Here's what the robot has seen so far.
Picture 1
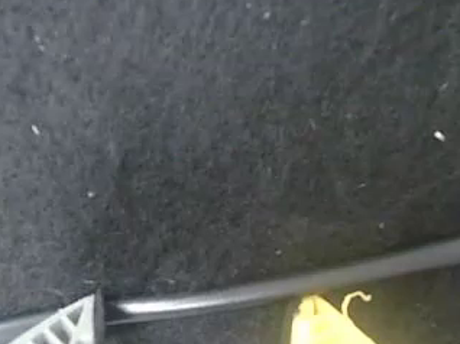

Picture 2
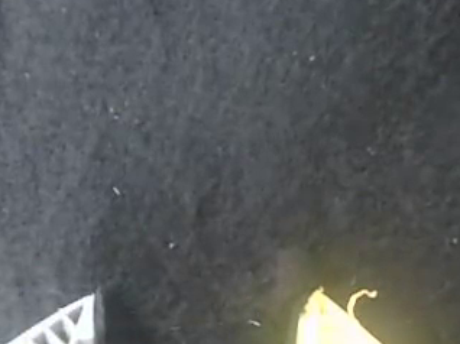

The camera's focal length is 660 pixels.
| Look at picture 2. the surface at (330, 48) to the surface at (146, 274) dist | 5.0 centimeters |
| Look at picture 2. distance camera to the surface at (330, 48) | 11.5 centimeters |
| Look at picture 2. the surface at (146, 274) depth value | 11.8 centimeters |
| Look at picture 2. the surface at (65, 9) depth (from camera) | 11.1 centimeters |
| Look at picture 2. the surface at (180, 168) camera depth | 11.6 centimeters |
